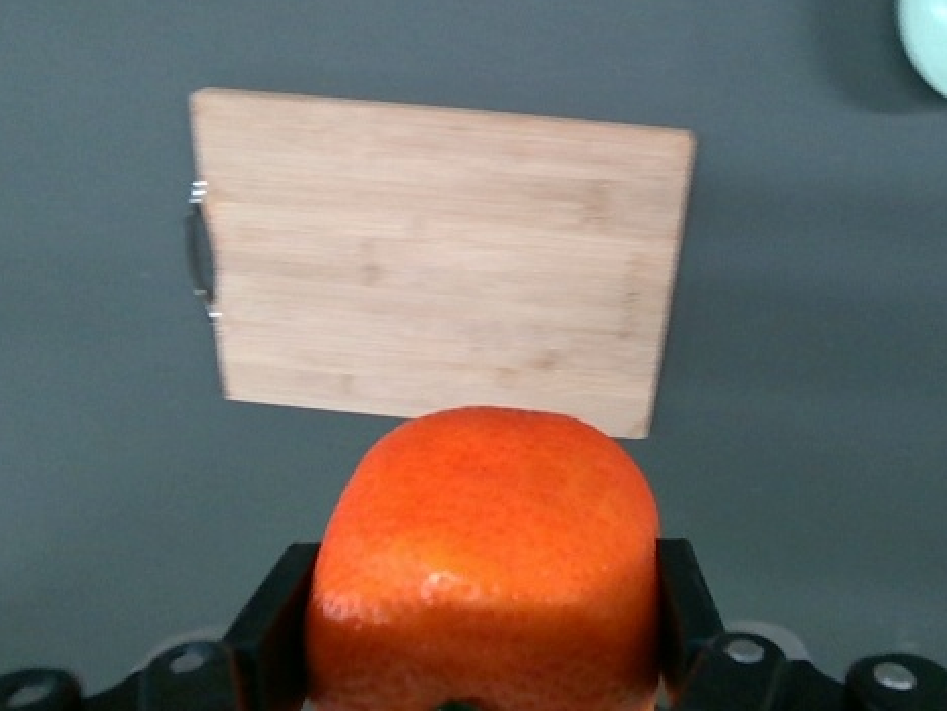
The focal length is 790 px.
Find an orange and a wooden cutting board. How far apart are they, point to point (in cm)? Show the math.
Orange: at (482, 622), depth ≈ 12.4 cm
Wooden cutting board: at (419, 261), depth ≈ 55.8 cm
Offset across the image ≈ 11.4 cm
Depth offset = 55.8 - 12.4 = 43.4 cm
Total distance = √(offset across the image² + depth offset²) = √(11.4² + 43.4²) = 44.9 cm
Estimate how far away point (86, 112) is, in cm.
53.8
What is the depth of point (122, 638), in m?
0.758
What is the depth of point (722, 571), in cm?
68.1
